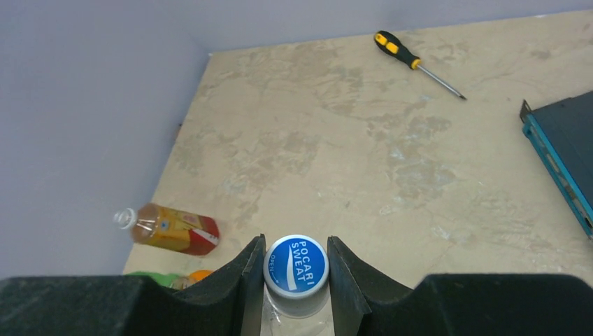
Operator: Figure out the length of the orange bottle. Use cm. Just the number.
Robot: 18
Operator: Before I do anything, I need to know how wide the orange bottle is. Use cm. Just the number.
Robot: 6
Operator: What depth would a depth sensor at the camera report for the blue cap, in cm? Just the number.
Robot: 13
